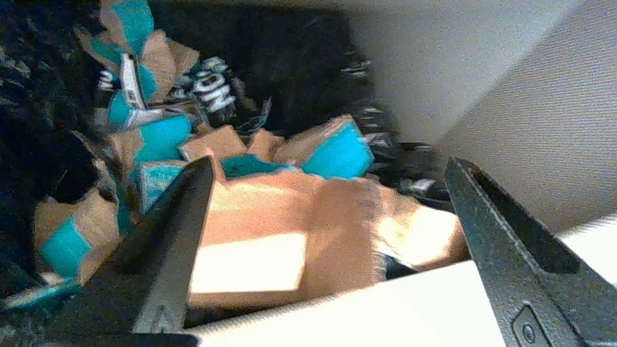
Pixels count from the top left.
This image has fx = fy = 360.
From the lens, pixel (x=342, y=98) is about 28.9 cm away.
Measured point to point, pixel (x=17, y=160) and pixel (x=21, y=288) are 9.3 cm apart.
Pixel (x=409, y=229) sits 20.2 cm from the camera.
